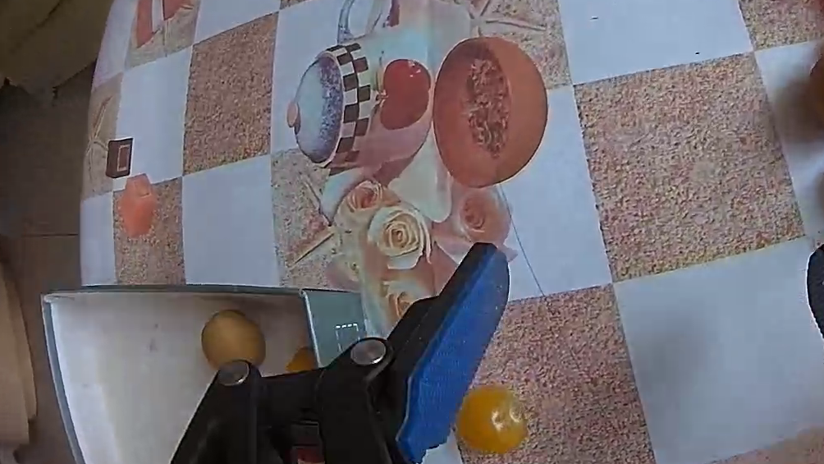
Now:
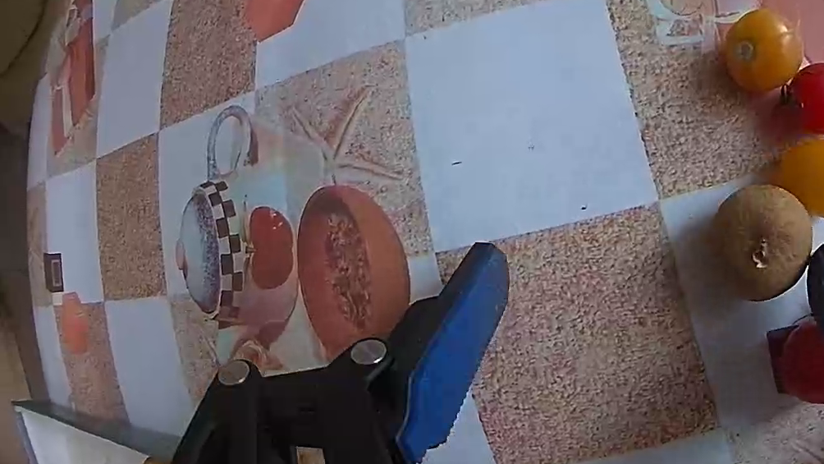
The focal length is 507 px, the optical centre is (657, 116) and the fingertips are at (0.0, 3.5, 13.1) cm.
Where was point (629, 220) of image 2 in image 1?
[731, 63]
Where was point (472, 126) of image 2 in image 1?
out of view
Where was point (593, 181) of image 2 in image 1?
[703, 36]
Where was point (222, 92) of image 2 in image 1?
out of view
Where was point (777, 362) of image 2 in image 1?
out of view
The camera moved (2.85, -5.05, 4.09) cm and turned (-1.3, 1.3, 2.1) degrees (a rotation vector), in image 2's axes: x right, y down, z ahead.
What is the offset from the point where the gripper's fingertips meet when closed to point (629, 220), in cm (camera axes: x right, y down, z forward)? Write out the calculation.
In image 1: (731, 63)
Lens distortion: small
With the camera's turn undone = (731, 63) rotated by (1.3, -1.3, -2.1) degrees = (717, 49)
Shift in y = 49 - 220 = -171 px
Pixels from centre = 49 - 116 = -67 px
Depth = (focal length · move down - pixels from centre · move ahead) / shift = (507 · (-5.05) - (-67) · 4.09) / (-171) = (-2560.35 - (-274.03)) / (-171) = -2286.32 / (-171) = 13.4 cm
Right of the camera = (x - centre x) · depth / focal length = (629 - 657) · 13.4 / 507 = -0.7 cm
Down from the camera = (y - centre y) · depth / focal length = (220 - 116) · 13.4 / 507 = 2.7 cm
From the fingertips = (right, down, depth) - fingertips = (-0.7, 2.7, 13.4) - (0.0, 3.5, 13.1) = (-0.7, -0.8, 0.3) cm
Between the fingers? maybe
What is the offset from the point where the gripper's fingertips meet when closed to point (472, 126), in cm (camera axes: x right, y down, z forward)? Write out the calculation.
In image 1: out of view, so can't triangulate
Depth by eye ≈ 13.7 cm
Right of the camera ≈ -5.3 cm
Down from the camera ≈ 0.3 cm
From the fingertips = (right, down, depth) - fingertips = (-5.3, 0.3, 13.7) - (0.0, 3.5, 13.1) = (-5.3, -3.2, 0.6) cm
Between the fingers? no
